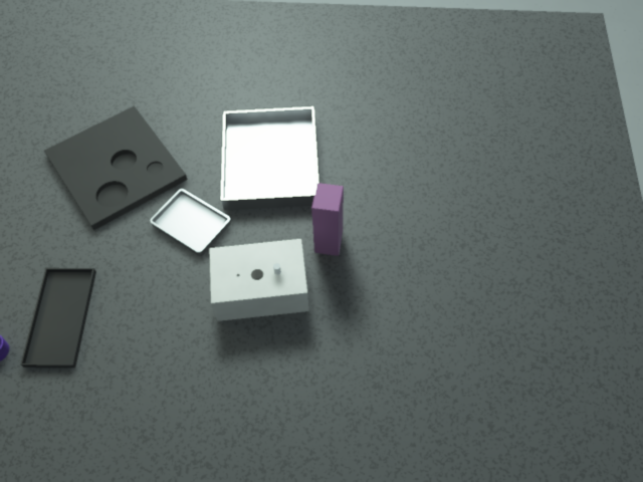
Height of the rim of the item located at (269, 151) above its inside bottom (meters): 0.022 m
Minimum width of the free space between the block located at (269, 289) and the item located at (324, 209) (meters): 0.016 m
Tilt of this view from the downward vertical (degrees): 31°
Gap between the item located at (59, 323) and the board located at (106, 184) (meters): 0.061 m
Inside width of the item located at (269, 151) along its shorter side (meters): 0.122 m
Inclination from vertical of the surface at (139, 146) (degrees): 90°
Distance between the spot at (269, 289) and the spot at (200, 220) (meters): 0.167 m
